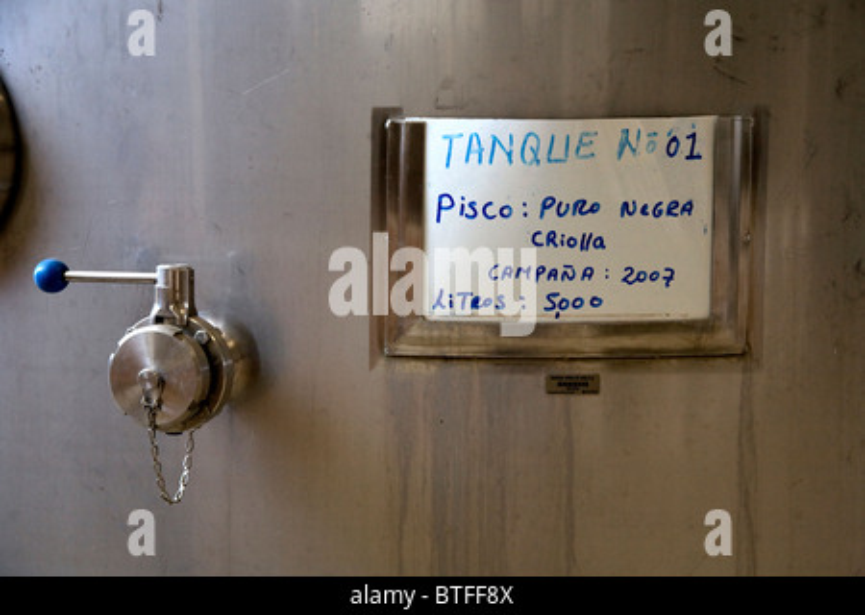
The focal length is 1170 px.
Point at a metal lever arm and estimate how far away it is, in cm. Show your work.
Position in the image: (164, 283)
Opposite edges: (33, 271), (193, 296)
Span in pixels = sqrt((193 - 33)**2 + (296 - 271)**2) = 162 px
Actual span ~ 12.3 cm
Depth = focal length * actual span / span in pixels = 1170 * 12.3 / 162 = 88.8 cm
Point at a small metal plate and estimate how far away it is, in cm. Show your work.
Position in the image: (573, 383)
Opposite edges: (546, 383), (598, 383)
Span in pixels = 598 - 546 = 52 px
Actual span ~ 4.0 cm
Depth = focal length * actual span / span in pixels = 1170 * 4.0 / 52 = 90.0 cm
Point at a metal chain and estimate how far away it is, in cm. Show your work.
Position in the image: (156, 454)
Opposite edges: (145, 396), (179, 502)
Span in pixels = sqrt((179 - 145)**2 + (502 - 396)**2) = 111 px
Actual span ~ 8.3 cm
Depth = focal length * actual span / span in pixels = 1170 * 8.3 / 111 = 87.5 cm
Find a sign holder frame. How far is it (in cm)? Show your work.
Position in the image: (569, 333)
Opposite edges: (389, 260), (750, 275)
Span in pixels = sqrt((750 - 389)**2 + (275 - 260)**2) = 361 px
Actual span ~ 27.8 cm
Depth = focal length * actual span / span in pixels = 1170 * 27.8 / 361 = 90.1 cm
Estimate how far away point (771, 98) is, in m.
0.893
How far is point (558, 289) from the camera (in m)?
0.898
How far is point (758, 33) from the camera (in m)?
0.890
